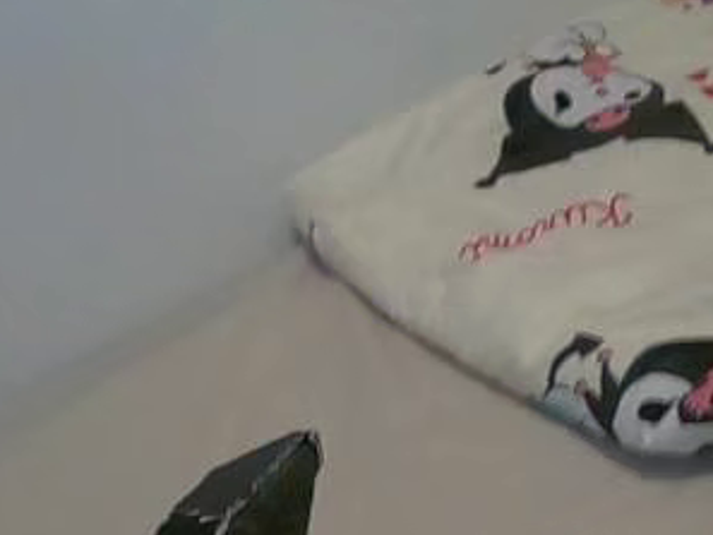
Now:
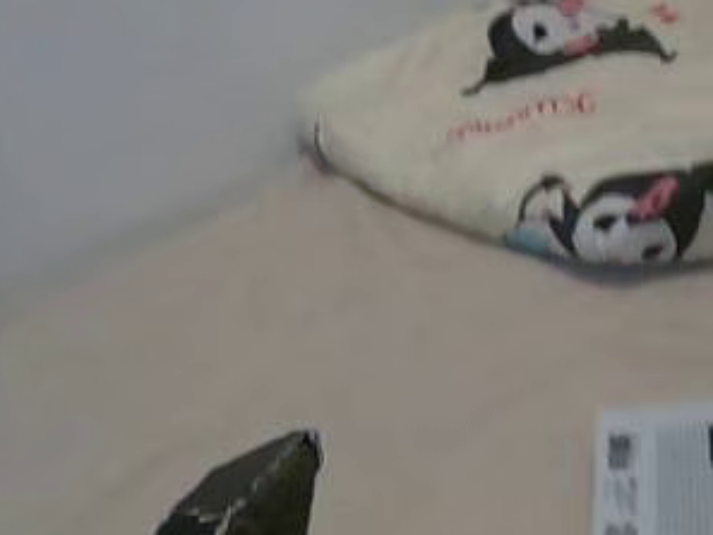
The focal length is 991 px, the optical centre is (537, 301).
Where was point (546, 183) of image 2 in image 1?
[580, 345]
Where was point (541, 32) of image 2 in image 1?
[564, 102]
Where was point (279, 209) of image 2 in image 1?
[270, 327]
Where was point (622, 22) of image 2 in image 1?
[658, 91]
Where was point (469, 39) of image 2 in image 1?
[482, 114]
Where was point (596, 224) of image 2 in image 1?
[642, 411]
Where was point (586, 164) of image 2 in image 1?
[627, 319]
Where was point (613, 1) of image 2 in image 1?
[645, 61]
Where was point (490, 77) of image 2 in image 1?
[507, 162]
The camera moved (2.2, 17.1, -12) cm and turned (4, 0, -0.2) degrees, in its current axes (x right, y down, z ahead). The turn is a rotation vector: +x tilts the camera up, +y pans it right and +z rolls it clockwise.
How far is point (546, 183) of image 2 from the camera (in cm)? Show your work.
Same point in image 1: (580, 345)
Lens distortion: small
Corrected for the turn = (580, 345) rotated by (-4, 0, 0.2) degrees = (580, 415)
Disparity in y = 415 - 183 = 232 px
Pixels from centre = 415 - 301 = 114 px
Depth = (focal length · move down - pixels from centre · move ahead) / disparity = (991 · 17.1 - 114 · (-12)) / 232 = (16946.1 - (-1368)) / 232 = 18314.1 / 232 = 78.9 cm
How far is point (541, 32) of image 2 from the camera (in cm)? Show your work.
Same point in image 1: (564, 102)
Lens distortion: small
Corrected for the turn = (564, 102) rotated by (-4, 0, 0.2) degrees = (564, 173)
Disparity in y = 173 - 32 = 141 px
Pixels from centre = 173 - 301 = -128 px
Depth = (focal length · move down - pixels from centre · move ahead) / disparity = (991 · 17.1 - (-128) · (-12)) / 141 = (16946.1 - 1536) / 141 = 15410.1 / 141 = 109.3 cm
